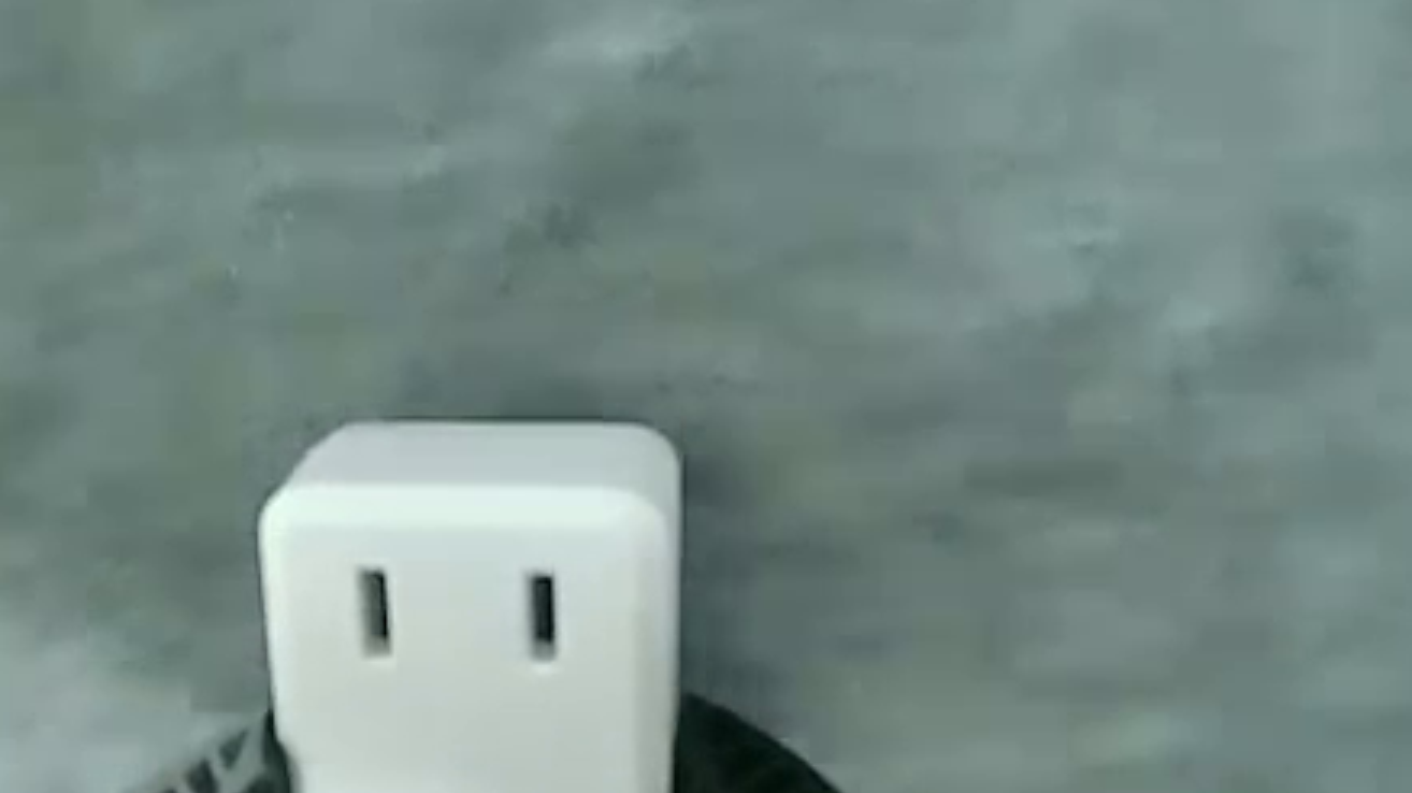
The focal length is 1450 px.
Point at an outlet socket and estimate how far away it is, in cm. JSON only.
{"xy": [469, 578], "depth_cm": 10.4}
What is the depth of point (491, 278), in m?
0.117
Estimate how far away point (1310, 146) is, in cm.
10.9
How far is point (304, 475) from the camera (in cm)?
10.7
